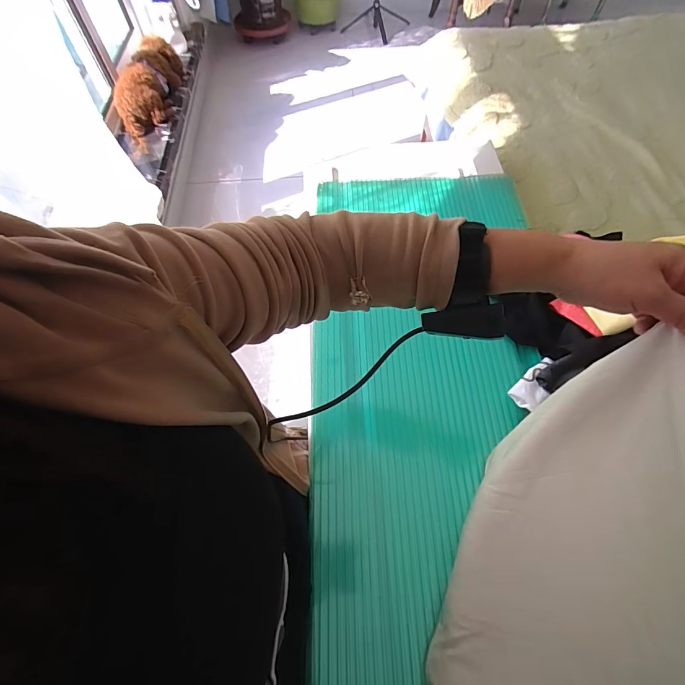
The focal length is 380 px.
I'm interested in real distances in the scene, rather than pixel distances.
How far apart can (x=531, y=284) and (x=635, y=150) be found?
2.902 ft

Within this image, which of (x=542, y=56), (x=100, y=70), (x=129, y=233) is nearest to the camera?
(x=129, y=233)

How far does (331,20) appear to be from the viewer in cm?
198.0

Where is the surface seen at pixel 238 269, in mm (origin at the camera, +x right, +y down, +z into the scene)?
(-75, -53, 274)

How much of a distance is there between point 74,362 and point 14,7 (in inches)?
39.70

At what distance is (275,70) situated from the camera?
194.4cm

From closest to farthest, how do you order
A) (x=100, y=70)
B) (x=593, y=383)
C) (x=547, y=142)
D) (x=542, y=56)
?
(x=593, y=383), (x=547, y=142), (x=542, y=56), (x=100, y=70)

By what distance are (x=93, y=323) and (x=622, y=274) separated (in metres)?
0.35

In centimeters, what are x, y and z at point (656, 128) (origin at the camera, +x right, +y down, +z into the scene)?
(77.5, -52.9, 93.6)

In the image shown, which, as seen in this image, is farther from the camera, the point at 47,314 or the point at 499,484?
the point at 499,484

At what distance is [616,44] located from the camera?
1132 mm

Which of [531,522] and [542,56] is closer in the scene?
[531,522]

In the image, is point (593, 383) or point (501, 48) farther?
point (501, 48)

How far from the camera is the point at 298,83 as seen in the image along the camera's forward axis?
6.608 feet

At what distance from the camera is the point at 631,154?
0.90 m

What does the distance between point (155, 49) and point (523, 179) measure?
1343 mm

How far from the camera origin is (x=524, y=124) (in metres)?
0.98

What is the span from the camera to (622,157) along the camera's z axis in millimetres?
890

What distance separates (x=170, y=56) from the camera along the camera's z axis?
4.485 feet

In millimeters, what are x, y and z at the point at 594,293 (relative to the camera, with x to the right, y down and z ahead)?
(194, -38, 292)

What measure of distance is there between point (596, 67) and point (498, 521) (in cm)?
130.4

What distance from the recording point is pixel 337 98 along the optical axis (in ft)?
6.23

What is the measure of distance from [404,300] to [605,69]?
1.23m
